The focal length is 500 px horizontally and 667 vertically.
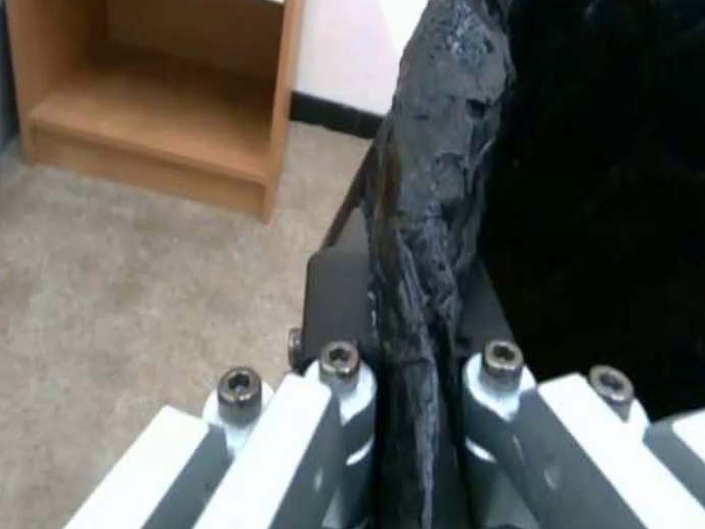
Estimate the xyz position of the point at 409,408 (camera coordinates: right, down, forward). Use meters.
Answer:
(0.010, 0.019, 0.089)

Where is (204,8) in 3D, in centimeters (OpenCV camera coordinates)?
(-29.6, -38.2, 97.0)

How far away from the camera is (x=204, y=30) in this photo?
0.987m

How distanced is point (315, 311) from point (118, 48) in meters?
1.018

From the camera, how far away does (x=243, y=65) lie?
39.97 inches

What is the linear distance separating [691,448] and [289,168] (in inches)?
35.60

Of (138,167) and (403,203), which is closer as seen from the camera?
(403,203)

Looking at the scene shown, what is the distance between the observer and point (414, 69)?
0.115m

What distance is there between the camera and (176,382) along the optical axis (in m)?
0.591

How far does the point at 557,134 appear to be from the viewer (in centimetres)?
18.3

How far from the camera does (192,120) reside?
33.55 inches

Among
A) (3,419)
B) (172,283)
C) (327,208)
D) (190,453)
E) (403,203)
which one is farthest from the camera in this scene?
(327,208)

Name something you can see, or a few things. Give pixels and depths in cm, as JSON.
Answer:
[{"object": "crinkled black bag", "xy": [630, 112], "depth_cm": 18.2}]

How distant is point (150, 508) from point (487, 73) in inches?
3.73

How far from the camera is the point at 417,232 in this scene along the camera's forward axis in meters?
0.096

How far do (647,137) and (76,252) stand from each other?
701 mm

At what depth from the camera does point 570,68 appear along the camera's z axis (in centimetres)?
16.5

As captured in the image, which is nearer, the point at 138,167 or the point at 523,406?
the point at 523,406
